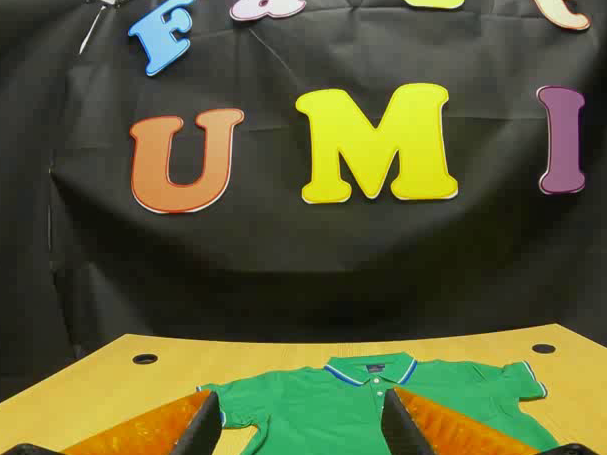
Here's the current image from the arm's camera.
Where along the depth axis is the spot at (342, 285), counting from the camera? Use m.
It's roughly 0.656 meters from the lens.
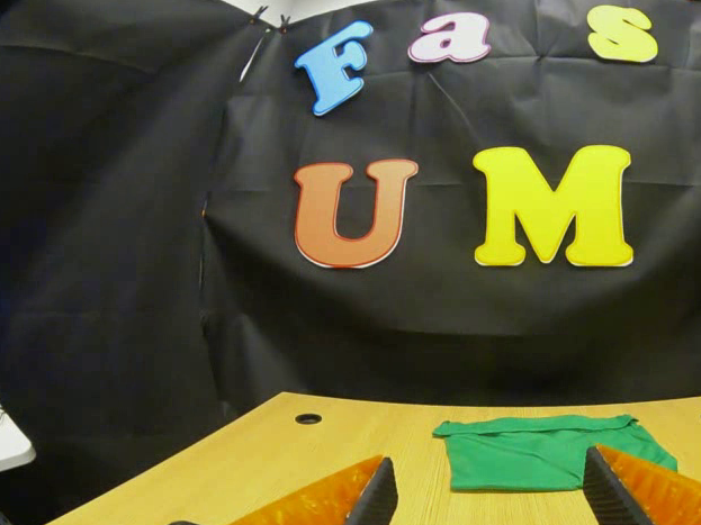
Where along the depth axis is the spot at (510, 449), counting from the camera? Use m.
It's roughly 0.449 meters from the lens.
